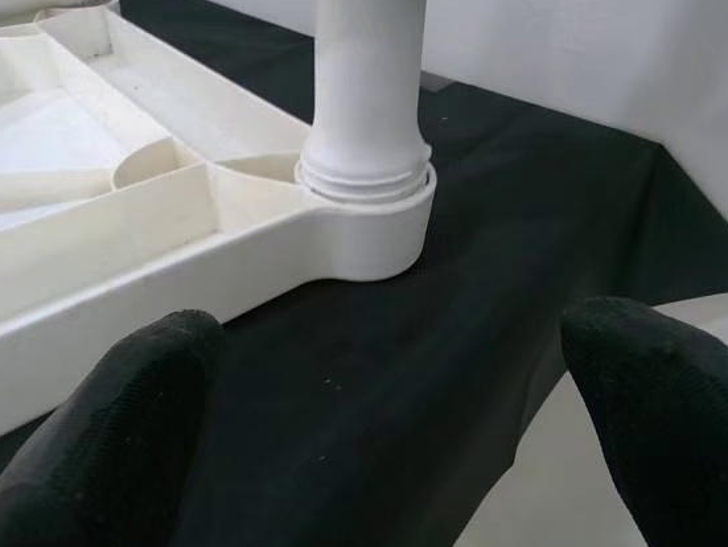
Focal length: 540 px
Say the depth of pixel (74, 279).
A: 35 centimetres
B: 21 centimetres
B
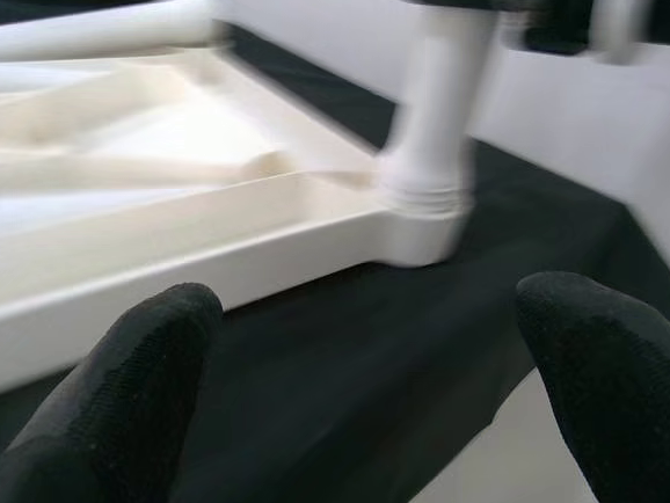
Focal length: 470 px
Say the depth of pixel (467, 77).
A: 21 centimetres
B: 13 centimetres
A
